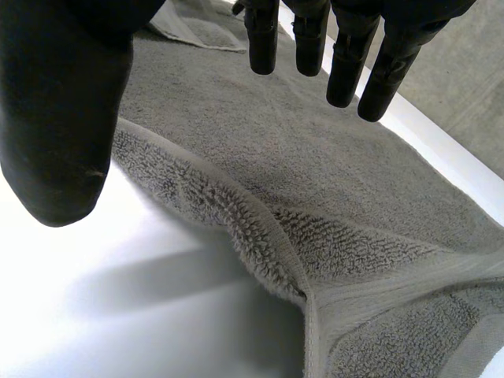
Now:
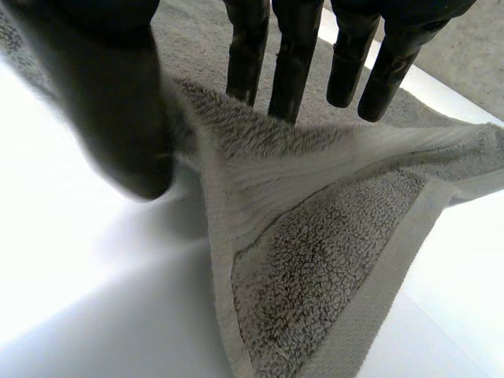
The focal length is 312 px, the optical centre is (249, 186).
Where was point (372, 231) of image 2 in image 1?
[420, 369]
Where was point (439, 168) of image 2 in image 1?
[493, 296]
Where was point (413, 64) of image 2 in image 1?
[472, 155]
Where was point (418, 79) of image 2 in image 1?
[476, 173]
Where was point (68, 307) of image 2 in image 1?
out of view
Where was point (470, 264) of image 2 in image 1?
out of view
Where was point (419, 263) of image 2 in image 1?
out of view
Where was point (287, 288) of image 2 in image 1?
out of view
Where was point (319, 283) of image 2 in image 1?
out of view
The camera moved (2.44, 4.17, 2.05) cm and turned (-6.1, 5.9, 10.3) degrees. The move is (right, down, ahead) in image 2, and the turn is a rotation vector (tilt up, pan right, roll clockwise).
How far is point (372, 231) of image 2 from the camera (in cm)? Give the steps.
Match in image 1: (420, 369)
Lens distortion: small
Without the rotation = (420, 369) rotated by (6.1, -5.9, -10.3) degrees = (397, 292)
Disparity in y = 292 - 231 = 61 px
Pixels from centre = 292 - 186 = 106 px
Depth = (focal length * move down - pixels from centre * move ahead) / disparity = (312 * 4.17 - 106 * 2.05) / 61 = (1301.04 - 217.3) / 61 = 1083.74 / 61 = 17.8 cm
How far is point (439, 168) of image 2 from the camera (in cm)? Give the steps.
Match in image 1: (493, 296)
Lens distortion: small
Without the rotation = (493, 296) rotated by (6.1, -5.9, -10.3) degrees = (451, 216)
Disparity in y = 216 - 168 = 48 px
Pixels from centre = 216 - 186 = 30 px
Depth = (focal length * move down - pixels from centre * move ahead) / disparity = (312 * 4.17 - 30 * 2.05) / 48 = (1301.04 - 61.5) / 48 = 1239.54 / 48 = 25.8 cm
